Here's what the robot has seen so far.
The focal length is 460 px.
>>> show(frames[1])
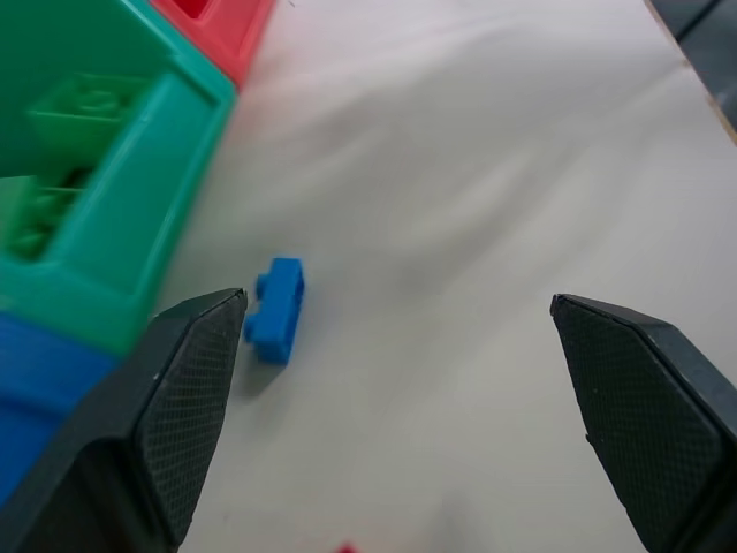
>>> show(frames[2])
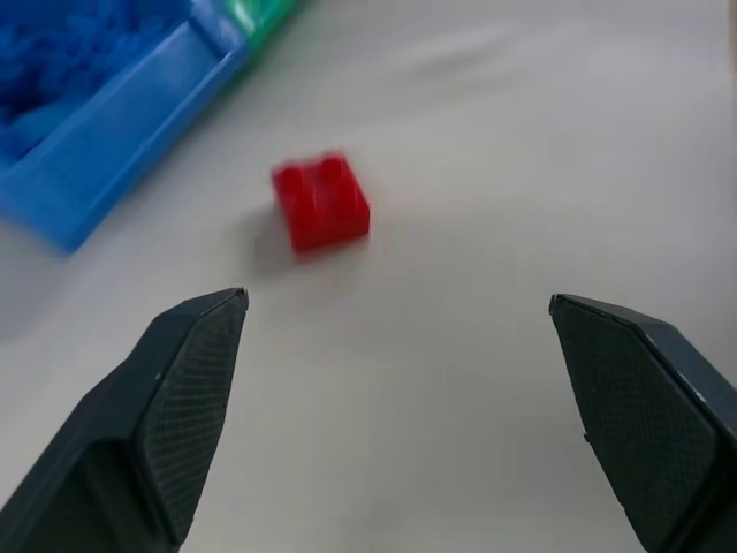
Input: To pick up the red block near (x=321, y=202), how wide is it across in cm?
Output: 3.3
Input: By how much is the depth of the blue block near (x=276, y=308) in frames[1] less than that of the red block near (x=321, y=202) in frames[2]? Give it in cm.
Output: 3.4
